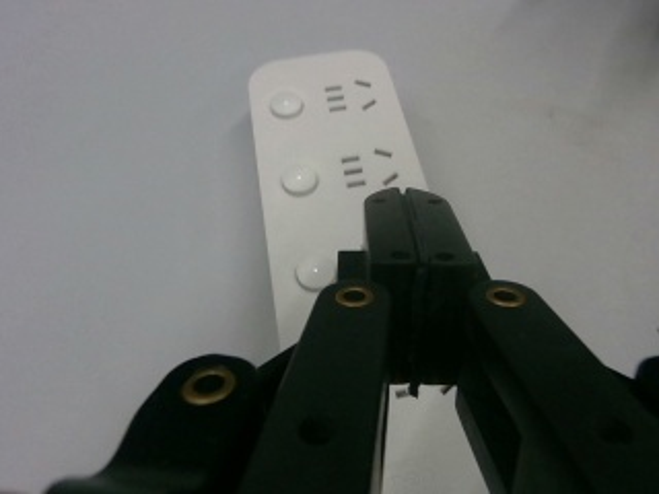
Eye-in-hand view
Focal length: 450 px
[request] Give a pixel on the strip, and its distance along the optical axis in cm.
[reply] (309,132), 20 cm
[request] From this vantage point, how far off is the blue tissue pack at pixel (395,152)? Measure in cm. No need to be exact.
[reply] no blue tissue pack in this image
